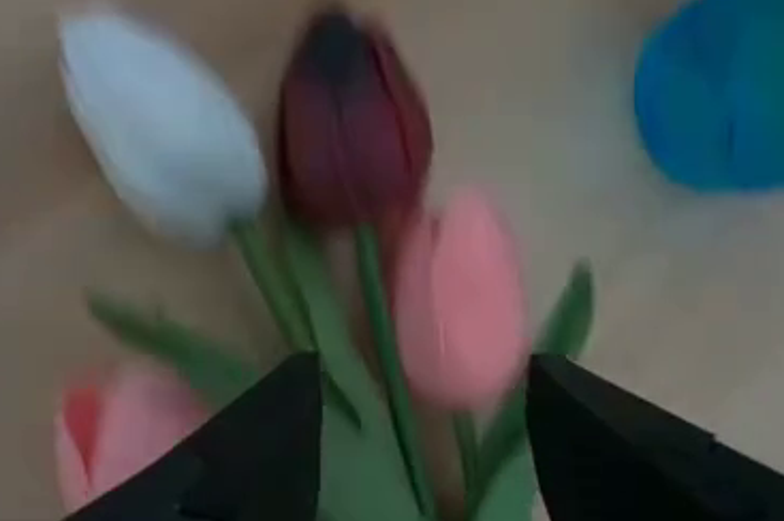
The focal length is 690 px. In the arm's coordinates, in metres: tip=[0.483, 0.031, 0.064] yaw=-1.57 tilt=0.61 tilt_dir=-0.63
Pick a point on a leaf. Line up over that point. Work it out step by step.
Leaf: pixel (216, 370)
Spot straight below the gripper: (335, 379)
Error right in the image ≈ -0.026 m
Error up in the image ≈ 0.003 m
Image right, in the arm's axes = (cos(yaw), sin(yaw)) = (cos(-1.57), sin(-1.57)) = (0.001, -1.000)
Image up, in the arm's axes = (-sin(yaw), cos(yaw)) = (1.000, 0.001)
Move = error right × image right + error up × image up = -0.026 × (0.001, -1.000) + 0.003 × (1.000, 0.001) = (0.003, 0.026) m
New position = tip + move = (0.483, 0.031) + (0.003, 0.026) = (0.486, 0.057) m
Length of the move = √(0.003² + 0.026²) = 0.026 m
Lined up to begin with (within 0.02 m)? 0.026 ≥ 0.02, so no
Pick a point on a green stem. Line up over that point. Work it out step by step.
Green stem: pixel (287, 312)
Spot straight below the gripper: (335, 379)
Error right in the image ≈ -0.010 m
Error up in the image ≈ 0.015 m
Image right, in the arm's axes = (cos(yaw), sin(yaw)) = (cos(-1.57), sin(-1.57)) = (0.001, -1.000)
Image up, in the arm's axes = (-sin(yaw), cos(yaw)) = (1.000, 0.001)
Move = error right × image right + error up × image up = -0.010 × (0.001, -1.000) + 0.015 × (1.000, 0.001) = (0.015, 0.010) m
New position = tip + move = (0.483, 0.031) + (0.015, 0.010) = (0.498, 0.041) m
Length of the move = √(0.015² + 0.010²) = 0.018 m
Lined up to begin with (within 0.02 m)? 0.018 < 0.02, so yes
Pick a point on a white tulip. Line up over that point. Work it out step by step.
White tulip: pixel (159, 114)
Spot straight below the gripper: (335, 379)
Error right in the image ≈ -0.041 m
Error up in the image ≈ 0.050 m
Image right, in the arm's axes = (cos(yaw), sin(yaw)) = (cos(-1.57), sin(-1.57)) = (0.001, -1.000)
Image up, in the arm's axes = (-sin(yaw), cos(yaw)) = (1.000, 0.001)
Move = error right × image right + error up × image up = -0.041 × (0.001, -1.000) + 0.050 × (1.000, 0.001) = (0.050, 0.041) m
New position = tip + move = (0.483, 0.031) + (0.050, 0.041) = (0.533, 0.072) m
Length of the move = √(0.050² + 0.041²) = 0.065 m
Lined up to begin with (within 0.02 m)? 0.065 ≥ 0.02, so no
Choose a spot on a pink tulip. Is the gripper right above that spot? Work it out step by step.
Pink tulip: pixel (458, 278)
Spot straight below the gripper: (335, 379)
Error right in the image ≈ 0.024 m
Error up in the image ≈ 0.022 m
Image right, in the arm's axes = (cos(yaw), sin(yaw)) = (cos(-1.57), sin(-1.57)) = (0.001, -1.000)
Image up, in the arm's axes = (-sin(yaw), cos(yaw)) = (1.000, 0.001)
Move = error right × image right + error up × image up = 0.024 × (0.001, -1.000) + 0.022 × (1.000, 0.001) = (0.022, -0.024) m
New position = tip + move = (0.483, 0.031) + (0.022, -0.024) = (0.505, 0.007) m
Length of the move = √(0.022² + (-0.024)²) = 0.033 m
Lined up (within 0.02 m)? 0.033 ≥ 0.02, so no
